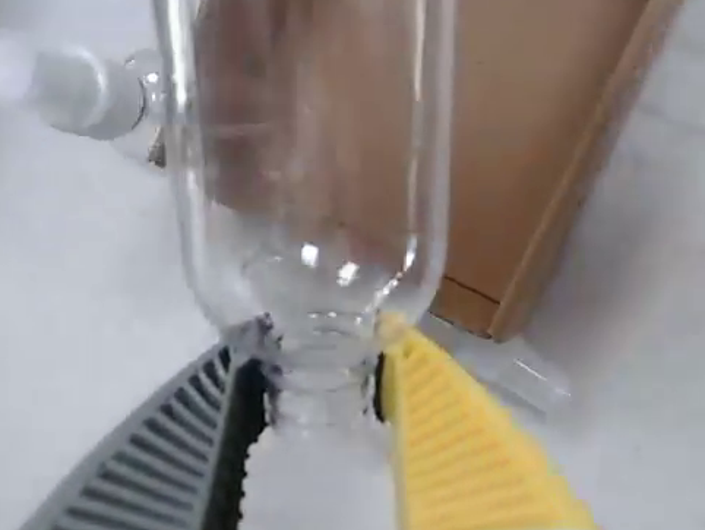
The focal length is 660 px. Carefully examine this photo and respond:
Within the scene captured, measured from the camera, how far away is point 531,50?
0.244 m

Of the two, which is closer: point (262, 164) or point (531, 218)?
point (262, 164)

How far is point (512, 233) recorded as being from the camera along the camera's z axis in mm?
250

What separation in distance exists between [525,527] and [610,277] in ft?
0.565

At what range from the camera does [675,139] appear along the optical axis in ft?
0.747

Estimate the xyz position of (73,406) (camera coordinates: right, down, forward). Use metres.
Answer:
(-0.146, 0.074, 0.346)

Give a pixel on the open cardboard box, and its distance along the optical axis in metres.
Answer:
(571, 110), 0.240 metres

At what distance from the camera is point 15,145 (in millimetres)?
356

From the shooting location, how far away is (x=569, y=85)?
0.786ft

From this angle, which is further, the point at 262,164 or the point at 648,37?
the point at 648,37

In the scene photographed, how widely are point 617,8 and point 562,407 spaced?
14.3 centimetres

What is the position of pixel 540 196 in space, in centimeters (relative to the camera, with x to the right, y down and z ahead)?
(6.9, -2.5, 24.6)

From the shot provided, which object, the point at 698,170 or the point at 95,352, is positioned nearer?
the point at 698,170

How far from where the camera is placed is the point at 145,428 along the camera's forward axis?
0.320ft

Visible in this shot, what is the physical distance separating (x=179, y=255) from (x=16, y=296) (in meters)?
0.113

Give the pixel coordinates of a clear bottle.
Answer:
(309, 110)

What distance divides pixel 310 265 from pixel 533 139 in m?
0.160

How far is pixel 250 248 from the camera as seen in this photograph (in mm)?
109

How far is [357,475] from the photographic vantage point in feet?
0.922
